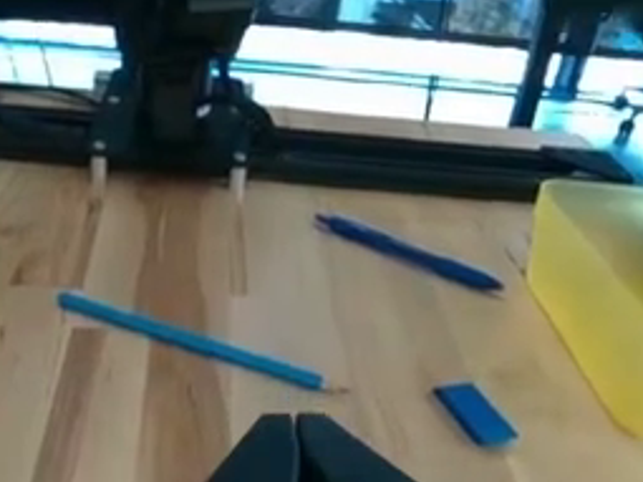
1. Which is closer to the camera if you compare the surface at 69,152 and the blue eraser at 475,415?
The blue eraser at 475,415.
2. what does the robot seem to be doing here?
it looks like it's getting ready to pick up items from the table, maybe to put them in the bin.
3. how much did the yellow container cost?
i can't tell its price from a photo.
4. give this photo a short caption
stationery on a wooden table
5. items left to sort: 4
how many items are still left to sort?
4 items
